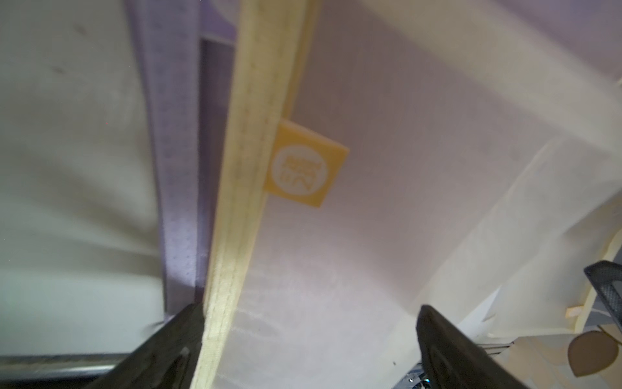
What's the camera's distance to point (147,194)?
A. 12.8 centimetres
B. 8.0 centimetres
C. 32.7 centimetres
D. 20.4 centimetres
B. 8.0 centimetres
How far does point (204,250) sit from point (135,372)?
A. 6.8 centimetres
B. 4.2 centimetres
B. 4.2 centimetres
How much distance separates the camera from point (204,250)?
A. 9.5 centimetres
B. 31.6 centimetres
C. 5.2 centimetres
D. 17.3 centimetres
A. 9.5 centimetres
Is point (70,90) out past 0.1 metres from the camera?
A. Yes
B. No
B. No
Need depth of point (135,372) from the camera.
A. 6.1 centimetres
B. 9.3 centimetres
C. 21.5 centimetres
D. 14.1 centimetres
A. 6.1 centimetres
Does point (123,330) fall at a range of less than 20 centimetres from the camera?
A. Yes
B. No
A. Yes
